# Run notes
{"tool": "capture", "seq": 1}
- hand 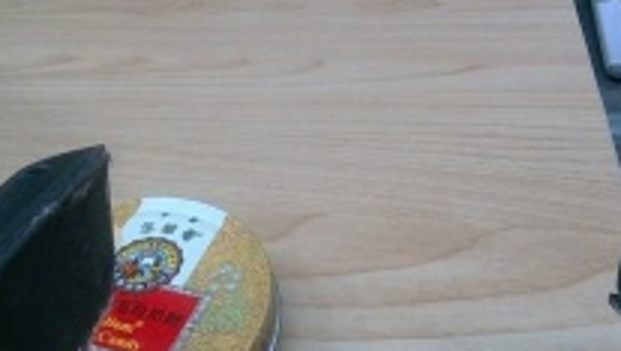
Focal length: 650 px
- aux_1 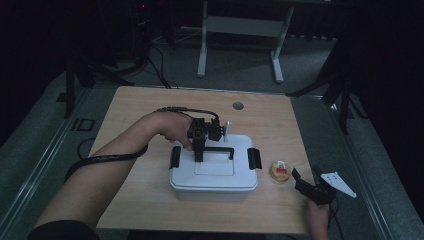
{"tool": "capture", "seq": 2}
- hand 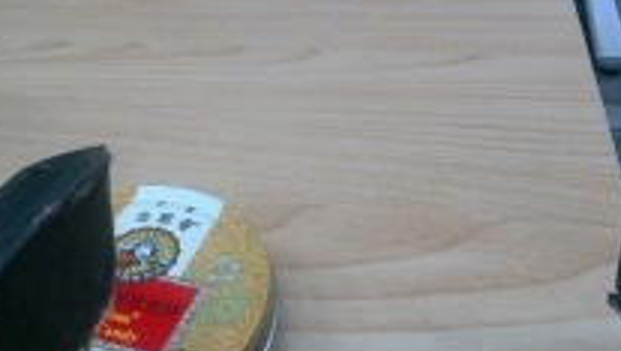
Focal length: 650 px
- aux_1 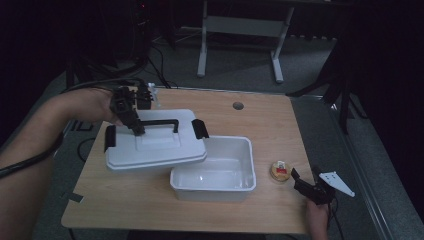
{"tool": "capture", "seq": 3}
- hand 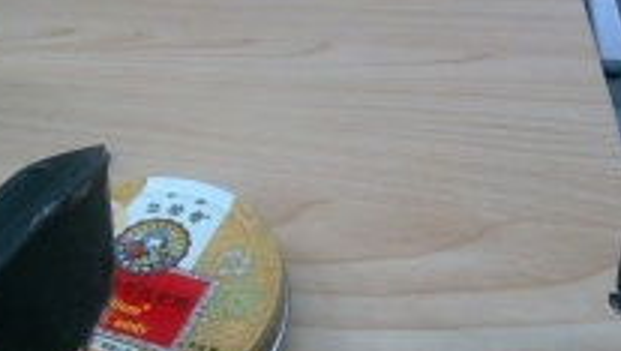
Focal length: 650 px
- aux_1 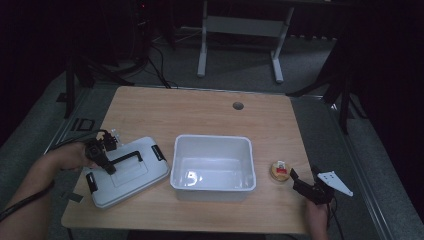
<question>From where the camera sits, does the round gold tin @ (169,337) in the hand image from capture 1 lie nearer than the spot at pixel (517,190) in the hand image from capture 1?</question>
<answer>yes</answer>
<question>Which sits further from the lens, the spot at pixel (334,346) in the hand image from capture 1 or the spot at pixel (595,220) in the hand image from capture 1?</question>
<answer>spot at pixel (595,220) in the hand image from capture 1</answer>
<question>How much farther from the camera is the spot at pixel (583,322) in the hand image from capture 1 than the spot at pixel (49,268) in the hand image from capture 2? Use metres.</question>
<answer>0.085</answer>
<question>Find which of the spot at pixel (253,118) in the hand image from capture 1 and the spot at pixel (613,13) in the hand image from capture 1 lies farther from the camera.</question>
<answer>spot at pixel (613,13) in the hand image from capture 1</answer>
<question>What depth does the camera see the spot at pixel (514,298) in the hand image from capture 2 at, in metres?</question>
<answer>0.166</answer>
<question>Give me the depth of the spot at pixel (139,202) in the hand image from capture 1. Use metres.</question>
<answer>0.174</answer>
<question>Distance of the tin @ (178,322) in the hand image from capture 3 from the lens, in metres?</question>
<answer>0.134</answer>
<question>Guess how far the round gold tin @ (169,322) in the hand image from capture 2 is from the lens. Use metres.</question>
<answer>0.137</answer>
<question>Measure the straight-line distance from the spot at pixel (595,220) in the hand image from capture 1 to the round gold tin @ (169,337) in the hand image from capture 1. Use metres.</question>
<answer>0.125</answer>
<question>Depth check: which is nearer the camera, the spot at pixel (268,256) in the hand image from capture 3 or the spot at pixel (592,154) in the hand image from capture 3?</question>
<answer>spot at pixel (268,256) in the hand image from capture 3</answer>
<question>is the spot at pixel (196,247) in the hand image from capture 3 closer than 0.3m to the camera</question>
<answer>yes</answer>
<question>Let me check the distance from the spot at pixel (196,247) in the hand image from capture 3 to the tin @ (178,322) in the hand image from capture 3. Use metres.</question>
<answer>0.021</answer>
